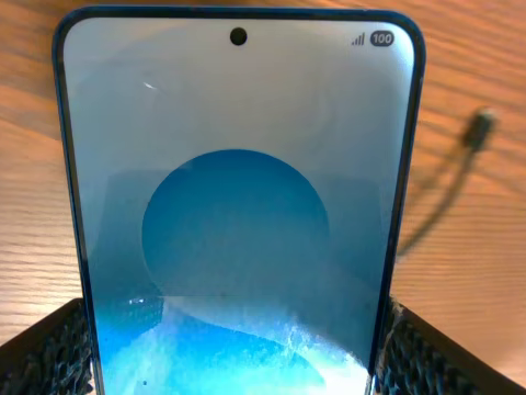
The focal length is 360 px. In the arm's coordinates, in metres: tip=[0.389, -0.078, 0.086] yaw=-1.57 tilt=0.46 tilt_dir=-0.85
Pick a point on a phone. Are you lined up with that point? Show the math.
Phone: pixel (237, 109)
Where the gripper would land: (238, 324)
Error right in the image ≈ -0.006 m
Error up in the image ≈ 0.055 m
Image right, in the arm's axes = (cos(yaw), sin(yaw)) = (cos(-1.57), sin(-1.57)) = (0.001, -1.000)
Image up, in the arm's axes = (-sin(yaw), cos(yaw)) = (1.000, 0.001)
Move = error right · image right + error up · image up = -0.006 · (0.001, -1.000) + 0.055 · (1.000, 0.001) = (0.055, 0.006) m
Goal = tip + move = (0.389, -0.078) + (0.055, 0.006) = (0.444, -0.072) m
Distance to move = √(0.055² + 0.006²) = 0.055 m
Lined up (within 0.02 m)? 0.055 ≥ 0.02, so no
